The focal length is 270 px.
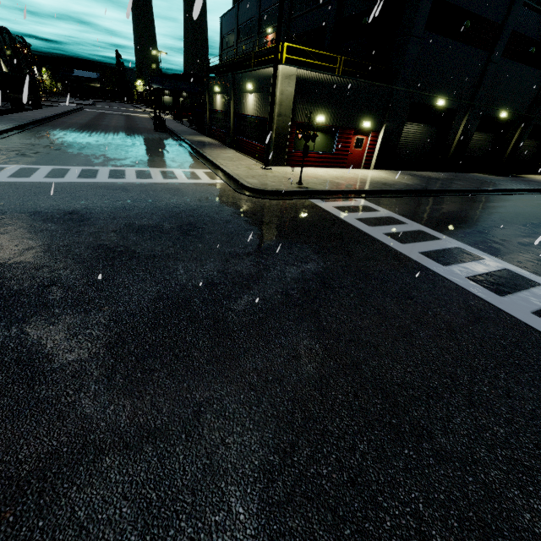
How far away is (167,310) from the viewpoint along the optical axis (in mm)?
4480

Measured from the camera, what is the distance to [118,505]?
229 centimetres

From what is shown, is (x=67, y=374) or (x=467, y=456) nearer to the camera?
(x=467, y=456)

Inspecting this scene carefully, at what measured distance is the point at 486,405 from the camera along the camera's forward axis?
11.6 feet

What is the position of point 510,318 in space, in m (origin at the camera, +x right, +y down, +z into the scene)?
(4.76, 0.95, 5.36)

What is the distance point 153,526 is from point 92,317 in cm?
298

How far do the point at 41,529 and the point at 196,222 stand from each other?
675 cm

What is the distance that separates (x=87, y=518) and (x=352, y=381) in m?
3.02

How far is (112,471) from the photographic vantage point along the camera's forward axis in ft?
8.19

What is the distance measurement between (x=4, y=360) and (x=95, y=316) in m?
1.10

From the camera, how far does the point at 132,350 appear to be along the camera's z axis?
371 centimetres

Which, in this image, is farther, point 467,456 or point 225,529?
point 467,456

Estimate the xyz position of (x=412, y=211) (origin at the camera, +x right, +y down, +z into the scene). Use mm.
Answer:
(6052, -2511, 11562)

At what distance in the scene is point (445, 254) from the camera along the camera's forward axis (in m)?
7.87

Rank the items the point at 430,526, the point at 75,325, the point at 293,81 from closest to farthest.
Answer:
the point at 430,526
the point at 75,325
the point at 293,81

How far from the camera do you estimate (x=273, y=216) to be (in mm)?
9102

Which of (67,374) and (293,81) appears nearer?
(67,374)

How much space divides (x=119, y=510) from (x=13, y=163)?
14.8 m

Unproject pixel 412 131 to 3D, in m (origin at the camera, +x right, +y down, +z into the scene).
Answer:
(10.42, -10.18, 19.80)

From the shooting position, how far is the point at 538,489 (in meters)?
2.74

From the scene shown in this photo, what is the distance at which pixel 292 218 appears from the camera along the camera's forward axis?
9156mm

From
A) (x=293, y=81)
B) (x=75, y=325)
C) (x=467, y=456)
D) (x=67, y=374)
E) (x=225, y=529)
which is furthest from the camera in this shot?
(x=293, y=81)

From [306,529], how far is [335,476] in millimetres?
522
